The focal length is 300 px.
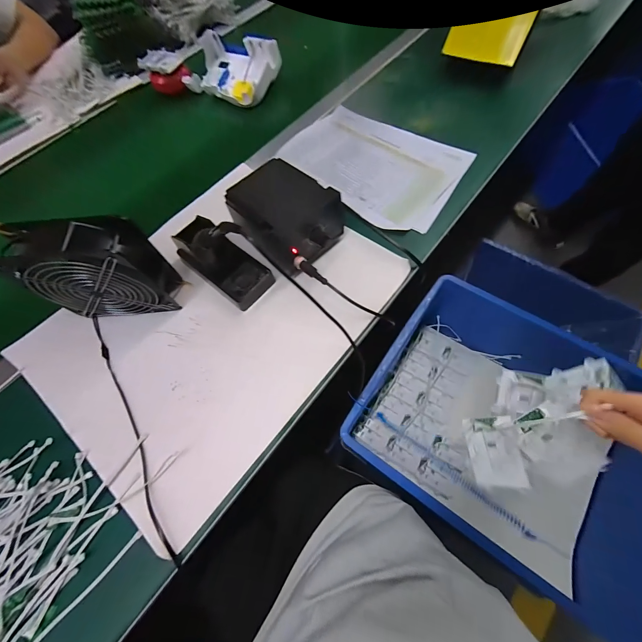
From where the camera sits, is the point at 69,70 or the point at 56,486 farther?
the point at 69,70

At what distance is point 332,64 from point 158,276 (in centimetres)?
102.2

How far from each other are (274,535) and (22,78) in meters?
1.091

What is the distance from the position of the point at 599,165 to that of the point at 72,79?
5.126 ft

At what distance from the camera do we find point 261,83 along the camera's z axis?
60.1 cm

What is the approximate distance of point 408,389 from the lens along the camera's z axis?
2.466ft

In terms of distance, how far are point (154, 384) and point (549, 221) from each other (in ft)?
4.838

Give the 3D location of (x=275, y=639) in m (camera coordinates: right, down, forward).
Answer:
(-0.056, 0.388, 0.364)

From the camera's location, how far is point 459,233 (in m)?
1.407

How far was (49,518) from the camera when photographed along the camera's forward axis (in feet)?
1.110

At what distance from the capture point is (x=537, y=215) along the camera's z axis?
123.1 cm

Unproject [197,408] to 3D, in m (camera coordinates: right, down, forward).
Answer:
(-0.162, 0.114, 0.390)

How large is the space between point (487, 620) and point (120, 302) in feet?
1.823

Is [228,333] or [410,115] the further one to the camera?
[410,115]

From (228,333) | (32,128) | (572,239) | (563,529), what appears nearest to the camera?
(228,333)

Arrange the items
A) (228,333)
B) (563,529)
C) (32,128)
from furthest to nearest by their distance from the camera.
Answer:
(563,529), (32,128), (228,333)

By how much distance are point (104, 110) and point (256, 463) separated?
819mm

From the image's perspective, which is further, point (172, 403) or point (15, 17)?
point (15, 17)

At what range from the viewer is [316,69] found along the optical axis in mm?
997

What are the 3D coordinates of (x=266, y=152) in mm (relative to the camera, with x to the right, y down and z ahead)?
(-105, -329, 581)

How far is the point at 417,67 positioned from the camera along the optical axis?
0.654 meters

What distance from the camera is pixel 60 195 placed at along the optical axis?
682 millimetres

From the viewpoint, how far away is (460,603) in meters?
0.317
